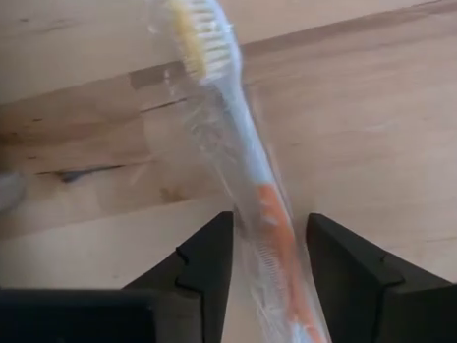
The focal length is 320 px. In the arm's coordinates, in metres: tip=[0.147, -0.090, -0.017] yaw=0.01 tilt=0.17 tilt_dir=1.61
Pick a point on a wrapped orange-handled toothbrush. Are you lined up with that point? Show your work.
Wrapped orange-handled toothbrush: pixel (257, 203)
Where the gripper would land: (269, 226)
Offset right in the image: about -0.004 m
Offset up in the image: about 0.008 m
Image right, in the arm's axes = (cos(yaw), sin(yaw)) = (cos(0.01), sin(0.01)) = (1.000, 0.010)
Image up, in the arm's axes = (-sin(yaw), cos(yaw)) = (-0.010, 1.000)
Move = offset right * image right + offset up * image up = -0.004 * (1.000, 0.010) + 0.008 * (-0.010, 1.000) = (-0.004, 0.008) m
Goal = tip + move = (0.147, -0.090) + (-0.004, 0.008) = (0.143, -0.082) m
Length of the move = sqrt((-0.004)^2 + 0.008^2) = 0.009 m
Lined up (within 0.02 m)? 0.009 < 0.02, so yes
